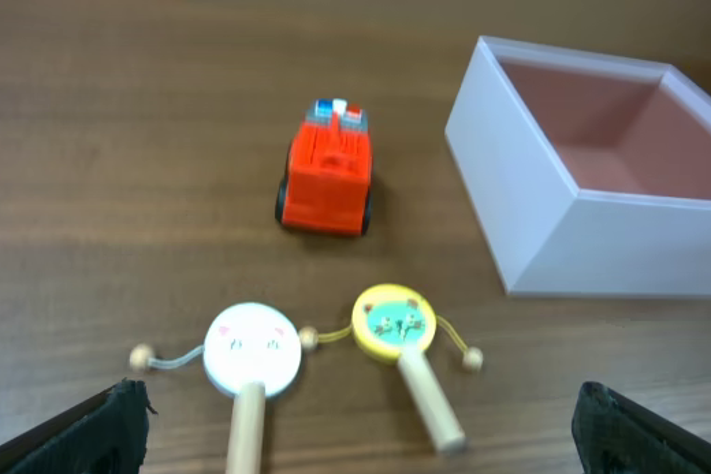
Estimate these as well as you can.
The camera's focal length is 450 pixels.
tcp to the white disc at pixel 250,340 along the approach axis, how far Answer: It's 0.112 meters.
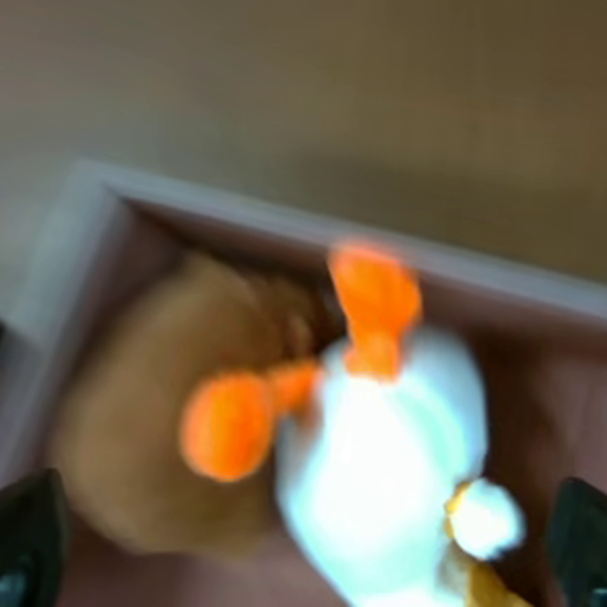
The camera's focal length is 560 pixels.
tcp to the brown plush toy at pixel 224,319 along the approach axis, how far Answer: It's 0.098 meters.
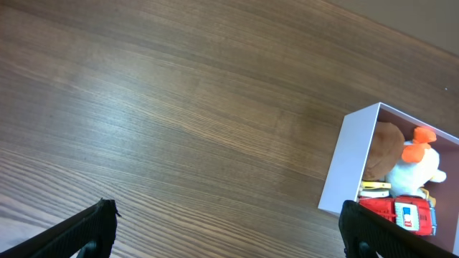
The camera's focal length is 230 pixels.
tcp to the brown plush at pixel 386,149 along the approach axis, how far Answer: It's 0.242 meters.
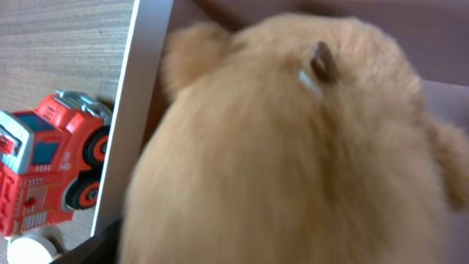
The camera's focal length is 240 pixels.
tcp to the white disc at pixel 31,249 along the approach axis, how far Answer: It's 0.084 meters.
